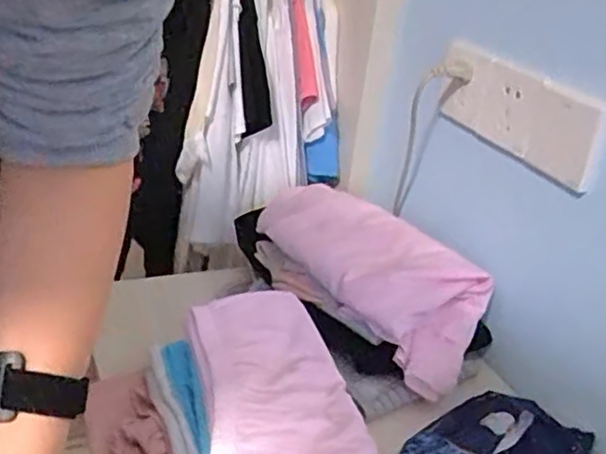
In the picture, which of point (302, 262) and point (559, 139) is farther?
point (302, 262)

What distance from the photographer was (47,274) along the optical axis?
0.36 meters

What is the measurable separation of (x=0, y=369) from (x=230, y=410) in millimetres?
248

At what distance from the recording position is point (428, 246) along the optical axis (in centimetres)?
78.8

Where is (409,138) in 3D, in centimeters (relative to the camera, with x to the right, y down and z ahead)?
(13.3, -11.2, 84.7)

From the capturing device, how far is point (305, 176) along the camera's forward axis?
3.339 ft

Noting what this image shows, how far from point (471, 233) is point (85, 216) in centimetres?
55.9

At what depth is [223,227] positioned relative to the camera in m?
1.00

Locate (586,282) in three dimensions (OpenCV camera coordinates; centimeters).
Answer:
(27.7, 5.5, 66.1)

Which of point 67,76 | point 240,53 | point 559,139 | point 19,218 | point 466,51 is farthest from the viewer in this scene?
point 240,53

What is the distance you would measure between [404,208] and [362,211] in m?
0.09

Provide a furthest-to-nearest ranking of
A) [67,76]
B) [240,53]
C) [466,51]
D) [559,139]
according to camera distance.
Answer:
[240,53], [466,51], [559,139], [67,76]

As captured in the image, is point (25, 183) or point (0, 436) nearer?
point (0, 436)

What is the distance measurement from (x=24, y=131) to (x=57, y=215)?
5.0 centimetres

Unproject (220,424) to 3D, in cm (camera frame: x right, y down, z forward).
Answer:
(-6.8, 16.2, 54.2)

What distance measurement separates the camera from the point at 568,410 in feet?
2.24

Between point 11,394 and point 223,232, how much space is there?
666 millimetres

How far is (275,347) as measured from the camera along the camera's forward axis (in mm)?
633

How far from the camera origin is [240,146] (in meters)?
0.98

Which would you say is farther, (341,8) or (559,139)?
(341,8)

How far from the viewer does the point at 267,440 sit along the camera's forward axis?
535 mm

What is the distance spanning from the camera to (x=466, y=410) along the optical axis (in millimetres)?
691

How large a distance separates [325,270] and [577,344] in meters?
0.28
